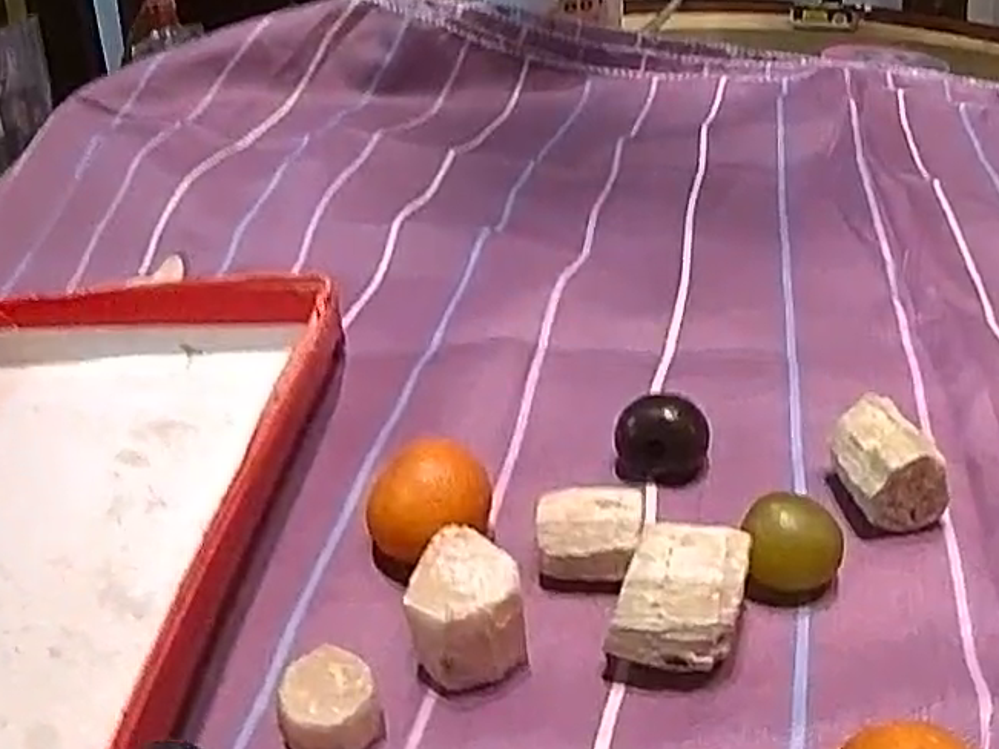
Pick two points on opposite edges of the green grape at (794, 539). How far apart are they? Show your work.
True size ≈ 2.7 cm
Endpoints: (788, 493), (802, 599)
Size in pixels = sqrt((802 - 788)^2 + (599 - 493)^2) = 107 px
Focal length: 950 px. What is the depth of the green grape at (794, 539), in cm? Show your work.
Depth = focal length * true size / size in pixels = 950 * 2.7 / 107 = 24.0 cm
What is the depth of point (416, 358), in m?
0.34
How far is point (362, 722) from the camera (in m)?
0.20
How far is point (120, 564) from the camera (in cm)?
25.5
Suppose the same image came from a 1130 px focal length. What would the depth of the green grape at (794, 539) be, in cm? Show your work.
Depth = focal length * true size / size in pixels = 1130 * 2.7 / 107 = 28.5 cm
